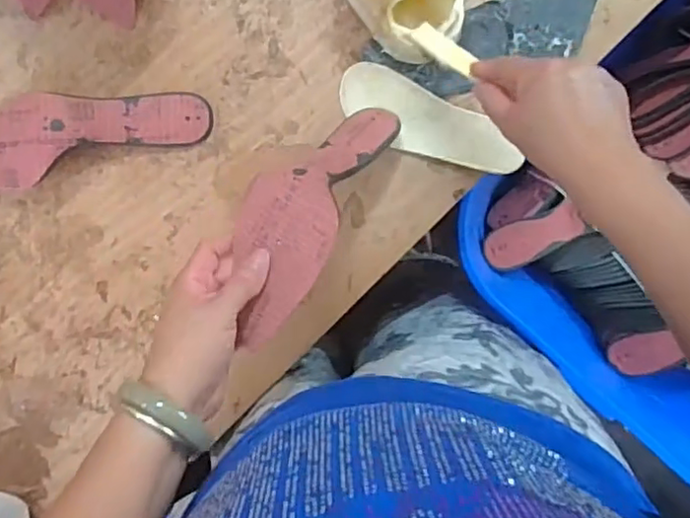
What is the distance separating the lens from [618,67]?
0.808m

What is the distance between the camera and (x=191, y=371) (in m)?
0.413

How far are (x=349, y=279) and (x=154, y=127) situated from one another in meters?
0.246

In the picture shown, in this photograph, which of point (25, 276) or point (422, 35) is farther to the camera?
point (25, 276)

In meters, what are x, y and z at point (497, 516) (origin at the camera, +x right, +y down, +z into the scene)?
(0.057, 0.095, 0.264)

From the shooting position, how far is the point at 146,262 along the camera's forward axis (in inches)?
24.67

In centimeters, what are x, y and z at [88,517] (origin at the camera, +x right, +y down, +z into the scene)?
(-14.7, 14.2, 37.1)

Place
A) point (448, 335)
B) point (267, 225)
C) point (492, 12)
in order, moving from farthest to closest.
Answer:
1. point (448, 335)
2. point (492, 12)
3. point (267, 225)

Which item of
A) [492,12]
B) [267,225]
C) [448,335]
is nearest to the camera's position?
[267,225]

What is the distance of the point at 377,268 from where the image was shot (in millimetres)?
632

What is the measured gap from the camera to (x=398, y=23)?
1.828ft

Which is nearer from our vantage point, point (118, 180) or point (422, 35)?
point (422, 35)

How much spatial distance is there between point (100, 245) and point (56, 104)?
0.490ft

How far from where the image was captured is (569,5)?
557mm

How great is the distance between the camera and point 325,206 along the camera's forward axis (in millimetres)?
470

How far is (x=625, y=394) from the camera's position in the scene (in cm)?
81.9

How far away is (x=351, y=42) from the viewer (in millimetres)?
590

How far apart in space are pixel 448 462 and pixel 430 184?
1.163ft

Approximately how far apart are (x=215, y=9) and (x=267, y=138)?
14.1 cm

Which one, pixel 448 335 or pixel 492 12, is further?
pixel 448 335

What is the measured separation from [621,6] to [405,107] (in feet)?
0.773

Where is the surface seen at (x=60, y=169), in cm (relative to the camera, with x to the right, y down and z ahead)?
(-29.2, -9.3, 60.7)

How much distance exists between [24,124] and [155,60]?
13.9cm
